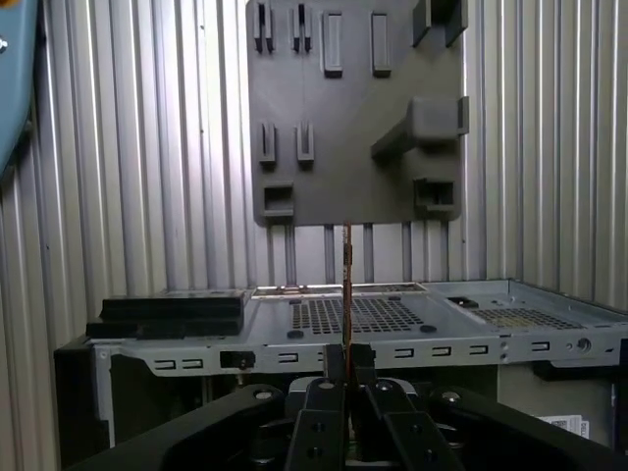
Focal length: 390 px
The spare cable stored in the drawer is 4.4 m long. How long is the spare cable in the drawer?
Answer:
4.4 m
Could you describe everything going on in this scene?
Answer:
A black gripper reaches in from the bottom and holds a thin, upright brownish piece in front of an open metal chassis that looks like a computer case. A dark grey plate with raised holders and slots is mounted above it. Behind everything is a ribbed, silvery metal wall, with part of a blue object at the upper left.
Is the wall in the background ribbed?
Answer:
Yes, it has vertical ridges running along it.
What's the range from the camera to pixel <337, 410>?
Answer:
Approx. 98 millimeters
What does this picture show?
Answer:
It shows a gripper's view of a metal chassis, with a grey plate of holders above it against a corrugated metal wall.
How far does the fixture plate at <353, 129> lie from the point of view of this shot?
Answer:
Approx. 375 millimeters
